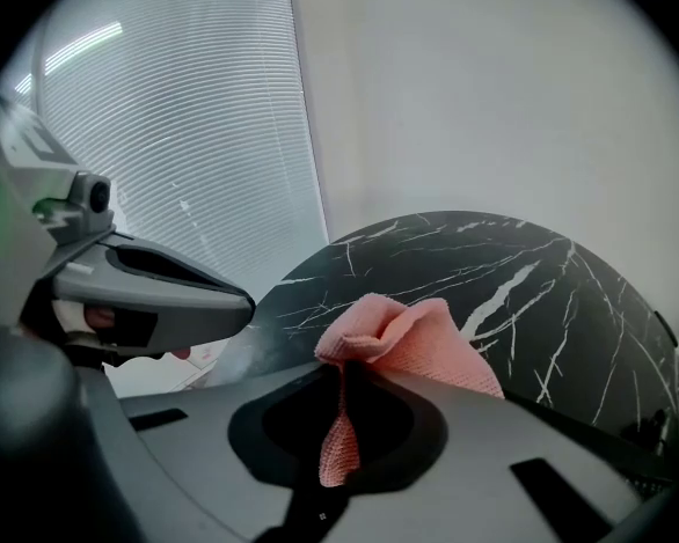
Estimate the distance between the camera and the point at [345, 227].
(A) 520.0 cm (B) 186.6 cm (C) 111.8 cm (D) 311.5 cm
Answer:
(C)
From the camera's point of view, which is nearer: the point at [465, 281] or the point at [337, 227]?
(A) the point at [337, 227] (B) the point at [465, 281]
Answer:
(B)
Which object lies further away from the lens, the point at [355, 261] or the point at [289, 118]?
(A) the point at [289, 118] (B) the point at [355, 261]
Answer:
(A)
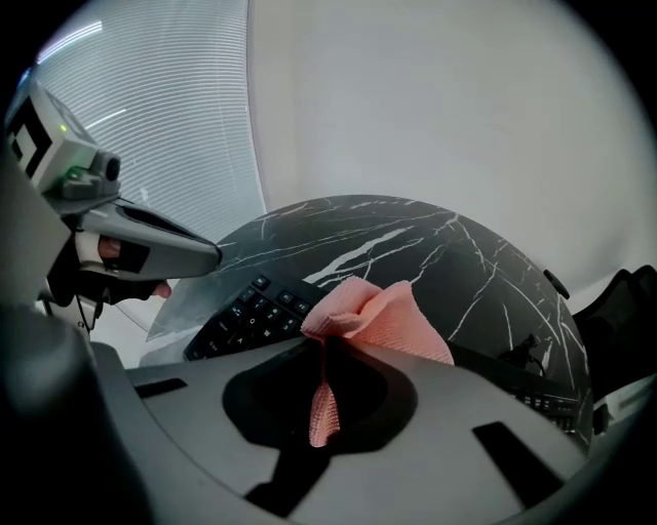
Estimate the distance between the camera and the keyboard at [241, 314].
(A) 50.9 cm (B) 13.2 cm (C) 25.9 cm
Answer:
(B)
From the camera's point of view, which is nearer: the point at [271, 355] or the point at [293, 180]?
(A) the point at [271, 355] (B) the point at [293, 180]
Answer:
(A)
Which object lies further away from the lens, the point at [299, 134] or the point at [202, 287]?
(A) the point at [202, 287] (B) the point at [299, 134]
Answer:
(B)
